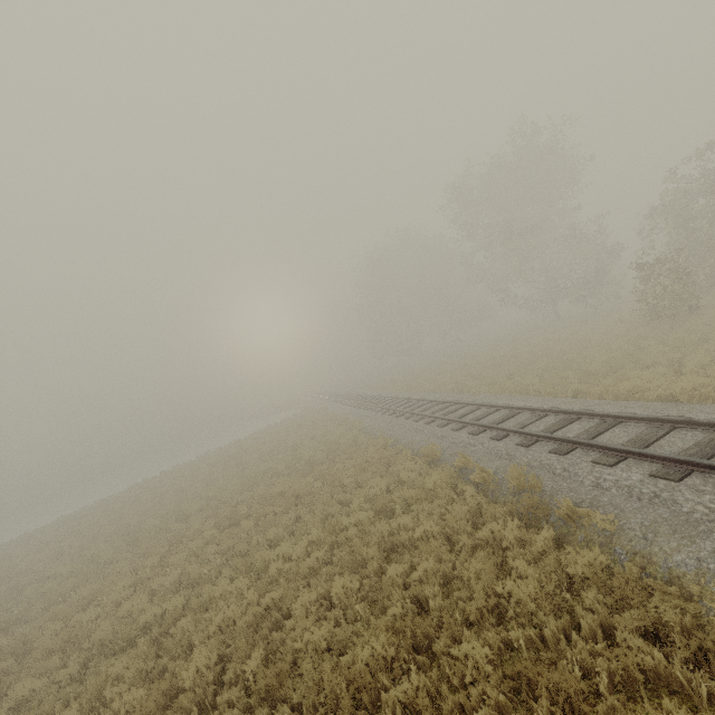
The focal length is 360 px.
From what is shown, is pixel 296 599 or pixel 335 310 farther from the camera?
pixel 335 310

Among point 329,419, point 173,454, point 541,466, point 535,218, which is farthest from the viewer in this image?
point 173,454

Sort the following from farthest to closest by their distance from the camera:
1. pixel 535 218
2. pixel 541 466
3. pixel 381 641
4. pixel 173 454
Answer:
pixel 173 454
pixel 535 218
pixel 541 466
pixel 381 641

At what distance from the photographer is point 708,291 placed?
20469mm

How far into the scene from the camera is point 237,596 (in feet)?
29.5

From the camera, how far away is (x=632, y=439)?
7.98 meters

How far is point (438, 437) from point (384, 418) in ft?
22.4

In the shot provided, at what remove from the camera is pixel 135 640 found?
858 cm

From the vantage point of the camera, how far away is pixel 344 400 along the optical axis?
33.5 meters

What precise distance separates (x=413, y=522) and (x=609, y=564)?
14.1 ft

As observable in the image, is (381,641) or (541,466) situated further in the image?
(541,466)

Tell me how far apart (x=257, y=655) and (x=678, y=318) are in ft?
71.5

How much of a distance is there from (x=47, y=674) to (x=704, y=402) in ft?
57.1

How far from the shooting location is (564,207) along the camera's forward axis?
3069 cm

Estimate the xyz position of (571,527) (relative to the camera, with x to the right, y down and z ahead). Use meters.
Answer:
(3.94, 3.14, 6.59)

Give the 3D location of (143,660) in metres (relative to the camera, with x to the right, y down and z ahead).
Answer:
(-4.68, 6.63, 7.81)

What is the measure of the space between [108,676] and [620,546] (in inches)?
395

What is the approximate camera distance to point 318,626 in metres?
6.76

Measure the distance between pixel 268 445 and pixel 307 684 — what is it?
2392 centimetres

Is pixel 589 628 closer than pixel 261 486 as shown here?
Yes
